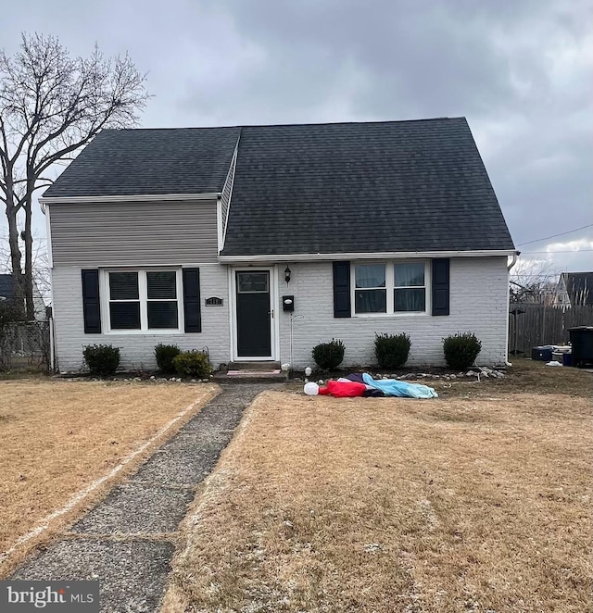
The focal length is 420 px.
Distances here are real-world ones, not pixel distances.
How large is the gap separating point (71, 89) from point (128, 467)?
21.3 meters

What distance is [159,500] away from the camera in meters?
3.41

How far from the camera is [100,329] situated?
1004cm

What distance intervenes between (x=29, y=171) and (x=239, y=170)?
47.8ft

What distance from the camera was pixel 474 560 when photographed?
7.94ft

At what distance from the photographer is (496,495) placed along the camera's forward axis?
3225 mm

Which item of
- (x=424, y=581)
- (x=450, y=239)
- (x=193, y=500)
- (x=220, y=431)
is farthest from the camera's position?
(x=450, y=239)

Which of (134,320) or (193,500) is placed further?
(134,320)

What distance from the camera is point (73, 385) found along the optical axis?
873 centimetres

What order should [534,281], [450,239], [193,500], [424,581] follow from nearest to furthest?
[424,581], [193,500], [450,239], [534,281]

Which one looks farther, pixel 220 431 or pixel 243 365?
pixel 243 365

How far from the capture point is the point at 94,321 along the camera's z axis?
10016mm

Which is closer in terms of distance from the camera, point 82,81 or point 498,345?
point 498,345

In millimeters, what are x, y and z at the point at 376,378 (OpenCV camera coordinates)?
(1733, 1553, 9055)

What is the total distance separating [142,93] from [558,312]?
20.5 m

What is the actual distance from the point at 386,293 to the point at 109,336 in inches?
266

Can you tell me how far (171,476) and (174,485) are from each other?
23cm

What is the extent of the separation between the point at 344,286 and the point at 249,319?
2.40 metres

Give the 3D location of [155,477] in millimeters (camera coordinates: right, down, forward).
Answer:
(-1313, 1589, 3893)

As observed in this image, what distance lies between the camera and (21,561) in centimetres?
254

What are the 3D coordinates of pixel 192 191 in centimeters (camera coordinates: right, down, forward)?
(-246, -272, 987)

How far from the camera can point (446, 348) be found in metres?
9.56

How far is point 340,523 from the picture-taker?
2834 millimetres
